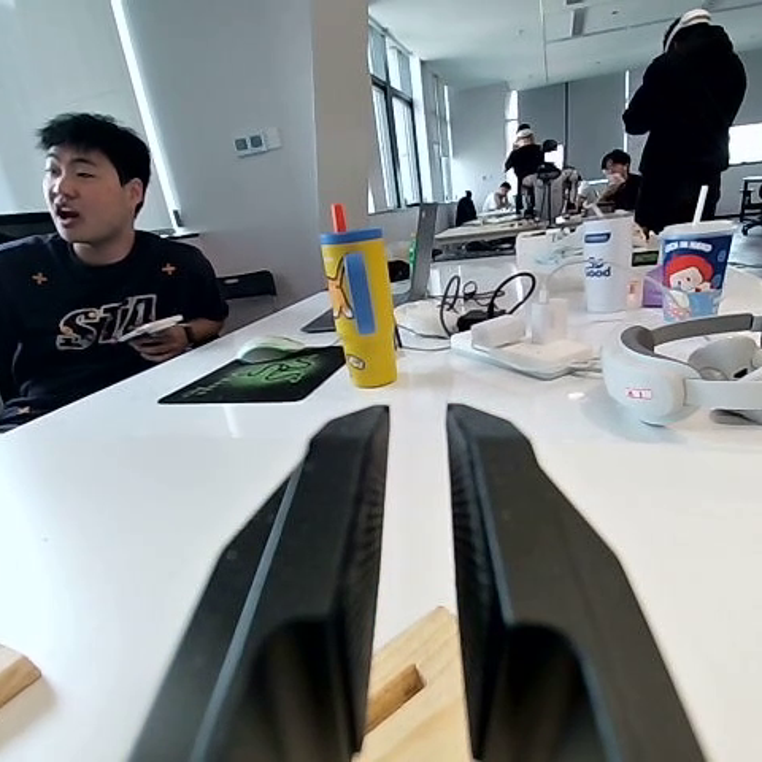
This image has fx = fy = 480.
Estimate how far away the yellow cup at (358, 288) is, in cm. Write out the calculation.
Actual span ≈ 20.1 cm
Edge pixels: (350, 231), (373, 385)
Apparent span = √((373 − 350)² + (385 − 231)²) = 156 px
Depth = focal length × actual span / apparent span = 480 × 20.1 / 156 = 61.8 cm
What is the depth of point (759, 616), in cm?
24.9
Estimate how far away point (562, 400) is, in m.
0.54
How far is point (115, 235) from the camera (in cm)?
107.3
